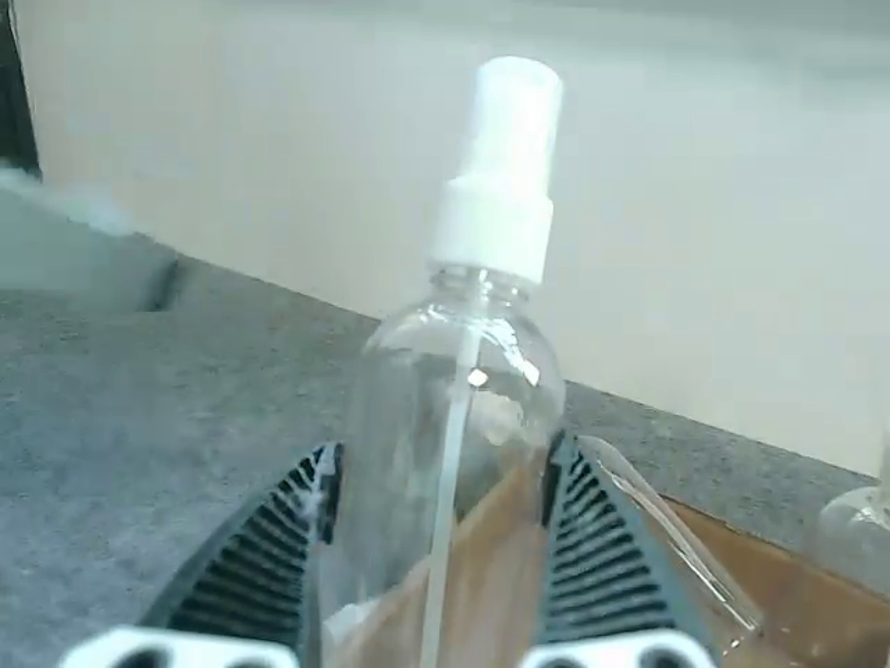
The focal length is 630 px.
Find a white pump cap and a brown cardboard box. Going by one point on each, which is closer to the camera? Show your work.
White pump cap: pixel (495, 208), depth ≈ 13.8 cm
Brown cardboard box: pixel (839, 619), depth ≈ 22.6 cm
Compare the depths: 13.8 < 22.6
Answer: white pump cap
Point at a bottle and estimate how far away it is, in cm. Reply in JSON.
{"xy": [459, 400], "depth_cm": 12.9}
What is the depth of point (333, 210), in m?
0.472
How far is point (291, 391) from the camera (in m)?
0.375
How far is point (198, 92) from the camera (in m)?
0.496
